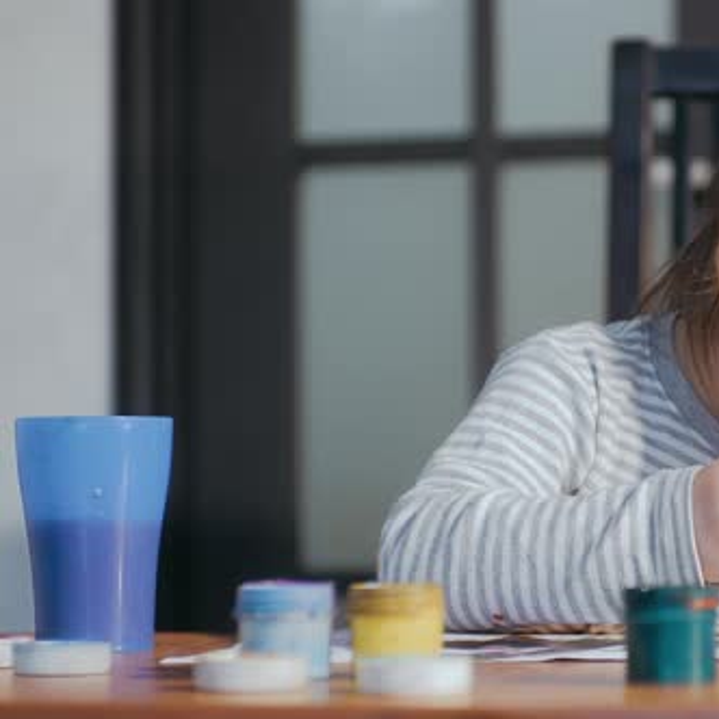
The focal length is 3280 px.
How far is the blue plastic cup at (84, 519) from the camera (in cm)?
139.1
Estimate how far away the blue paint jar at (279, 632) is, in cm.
120.0
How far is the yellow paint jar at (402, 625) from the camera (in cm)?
118.8
